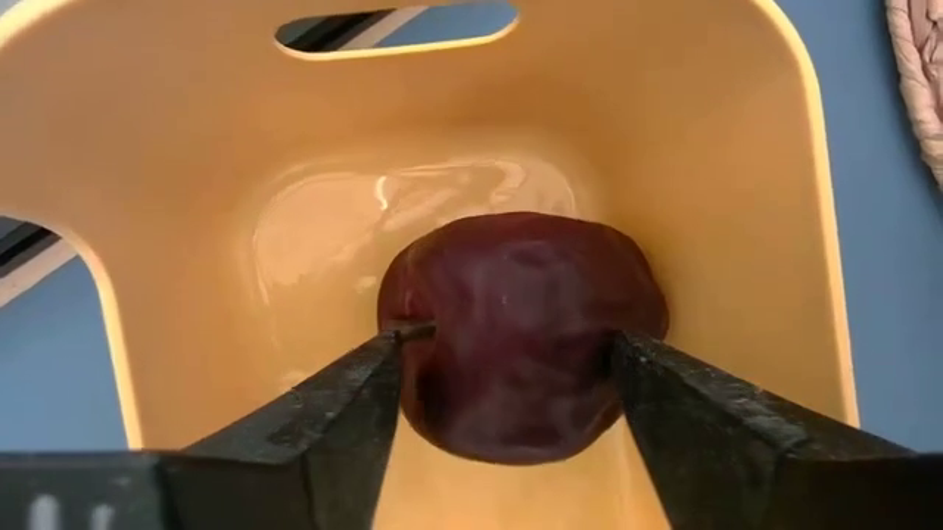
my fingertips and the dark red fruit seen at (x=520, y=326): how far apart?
0.9 cm

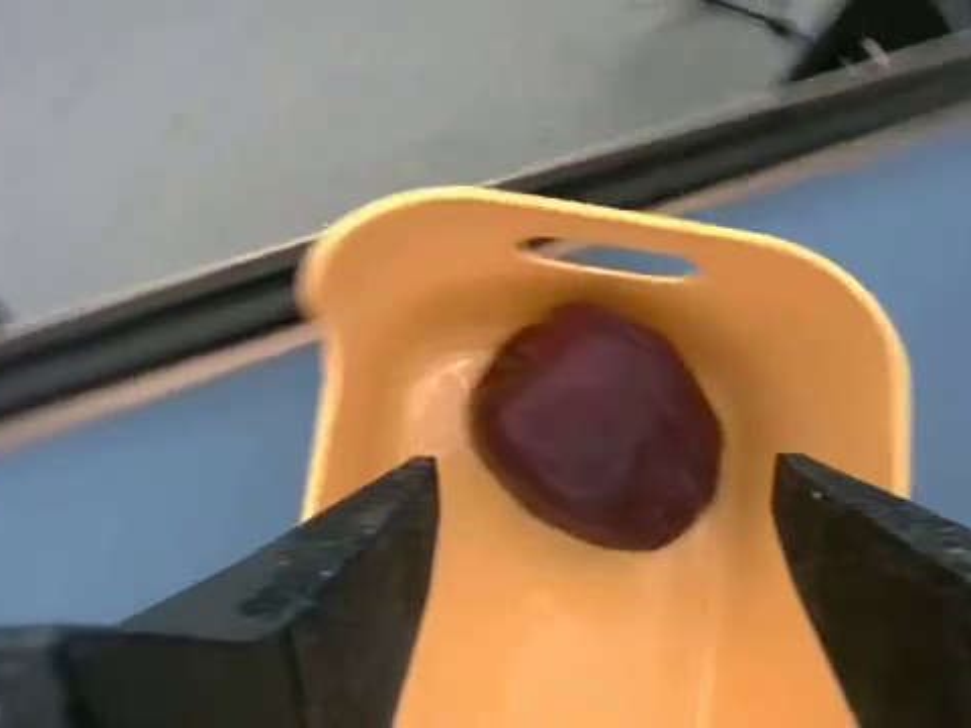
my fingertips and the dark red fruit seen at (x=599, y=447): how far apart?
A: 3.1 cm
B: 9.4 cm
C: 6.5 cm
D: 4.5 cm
C

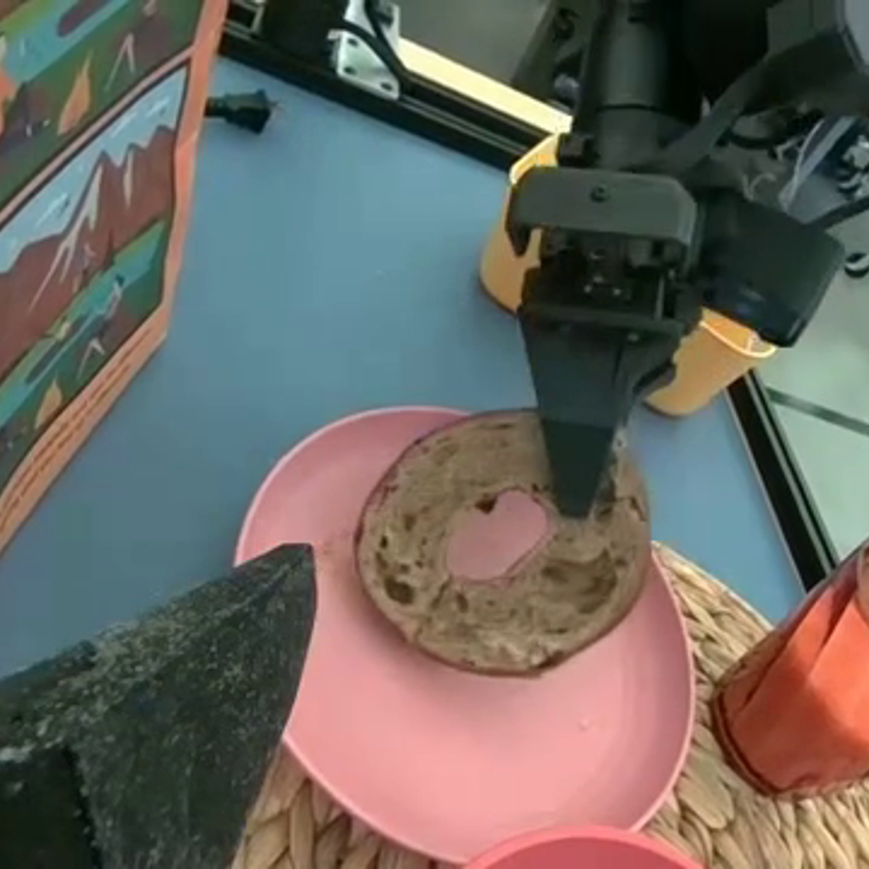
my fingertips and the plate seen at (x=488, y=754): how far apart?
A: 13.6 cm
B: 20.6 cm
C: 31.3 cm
B

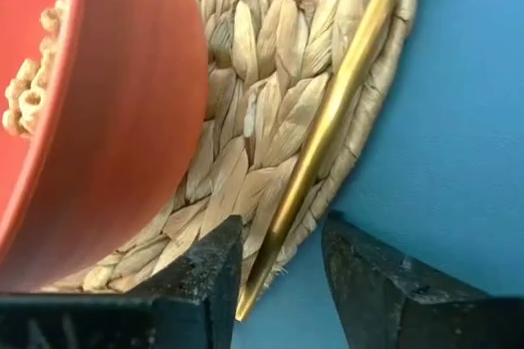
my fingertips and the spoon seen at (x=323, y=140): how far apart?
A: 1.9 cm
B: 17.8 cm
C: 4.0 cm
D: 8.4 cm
C

